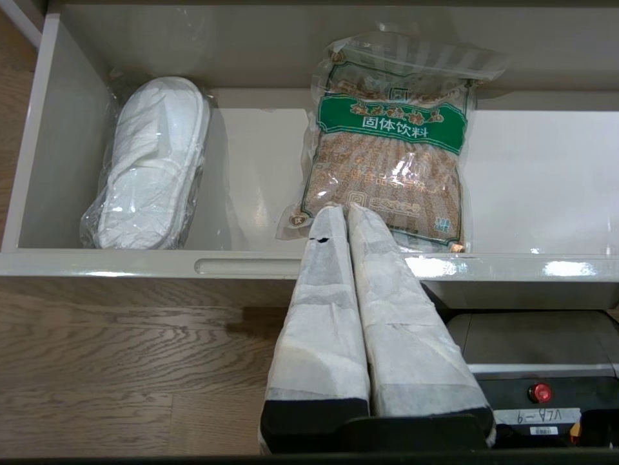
Seen from the camera, the point at [316, 41] lies at a depth of 495 mm.
Of the point at [466, 61] and the point at [138, 400], the shallower in depth is the point at [466, 61].
Checking the point at [457, 261] against the point at [241, 166], the farther from the camera turns out to be the point at [241, 166].
Along the camera's viewing axis, the point at [376, 81] is 551 mm out.
From where the picture was taken, the point at [303, 225] is about 511 mm away.
A string stretched from the point at [316, 41] to the point at [376, 81] would measure 100 mm.
The point at [303, 225] and the point at [138, 400] are 591 mm apart.
